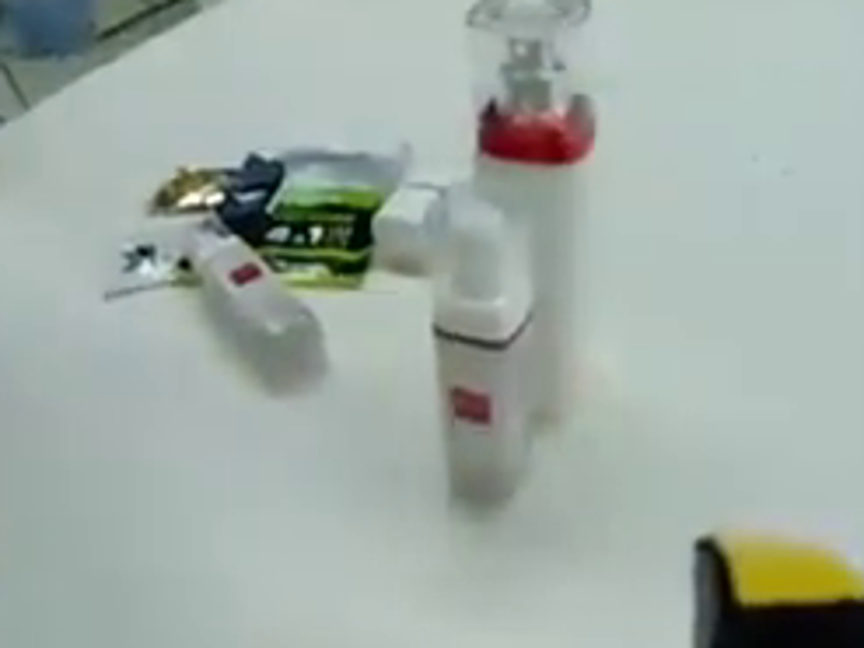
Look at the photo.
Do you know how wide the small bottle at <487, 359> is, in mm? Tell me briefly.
From the image, the width of the small bottle at <487, 359> is estimated at 31 mm.

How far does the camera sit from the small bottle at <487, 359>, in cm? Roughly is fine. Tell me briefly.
The small bottle at <487, 359> sits 22 cm from the camera.

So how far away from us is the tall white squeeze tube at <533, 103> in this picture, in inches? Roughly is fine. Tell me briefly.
Looking through the camera, the tall white squeeze tube at <533, 103> is about 9 in away.

